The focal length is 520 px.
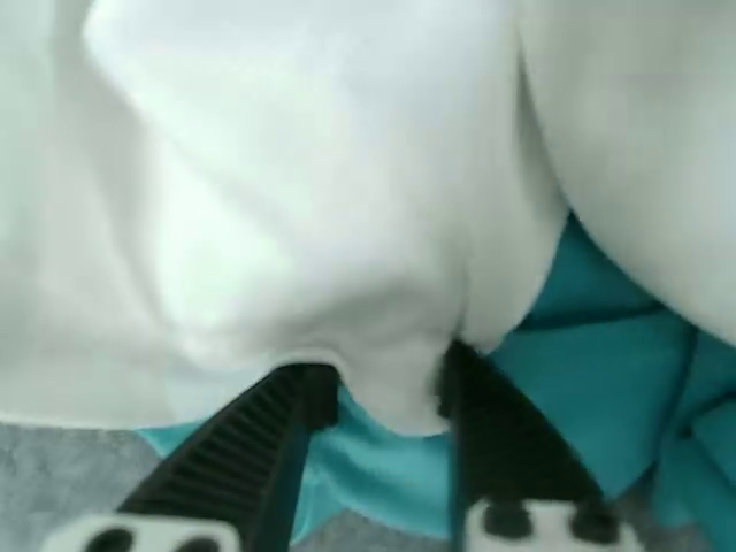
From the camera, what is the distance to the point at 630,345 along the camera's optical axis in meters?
0.130

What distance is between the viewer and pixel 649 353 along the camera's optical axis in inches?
5.13

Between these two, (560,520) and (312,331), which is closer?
(560,520)

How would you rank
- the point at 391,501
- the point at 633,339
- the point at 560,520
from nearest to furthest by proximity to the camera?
the point at 560,520
the point at 633,339
the point at 391,501

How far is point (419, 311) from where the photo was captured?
5.46 inches

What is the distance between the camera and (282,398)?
12.4 centimetres

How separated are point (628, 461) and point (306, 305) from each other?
96 mm

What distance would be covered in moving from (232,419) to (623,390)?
9.7 cm

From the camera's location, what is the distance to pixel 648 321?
0.418 ft

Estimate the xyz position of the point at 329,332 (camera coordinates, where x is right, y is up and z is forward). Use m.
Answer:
(-0.010, -0.015, 0.141)

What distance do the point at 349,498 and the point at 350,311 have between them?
0.053 metres

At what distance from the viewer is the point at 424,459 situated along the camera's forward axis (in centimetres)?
14.8

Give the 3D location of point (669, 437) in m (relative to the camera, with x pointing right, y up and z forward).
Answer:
(0.080, -0.042, 0.137)

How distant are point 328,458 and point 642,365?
86 millimetres

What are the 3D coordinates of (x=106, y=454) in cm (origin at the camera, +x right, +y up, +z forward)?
(-6.9, -4.7, 13.8)

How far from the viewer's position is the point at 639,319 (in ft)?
0.418

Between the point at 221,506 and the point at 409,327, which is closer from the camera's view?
the point at 221,506

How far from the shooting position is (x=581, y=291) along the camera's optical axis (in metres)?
0.126

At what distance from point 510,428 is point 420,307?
0.137ft

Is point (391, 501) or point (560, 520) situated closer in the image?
point (560, 520)

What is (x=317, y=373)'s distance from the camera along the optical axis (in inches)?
5.29

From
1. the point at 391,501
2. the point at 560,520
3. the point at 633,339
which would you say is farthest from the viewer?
the point at 391,501

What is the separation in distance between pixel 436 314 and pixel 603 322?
0.041 m
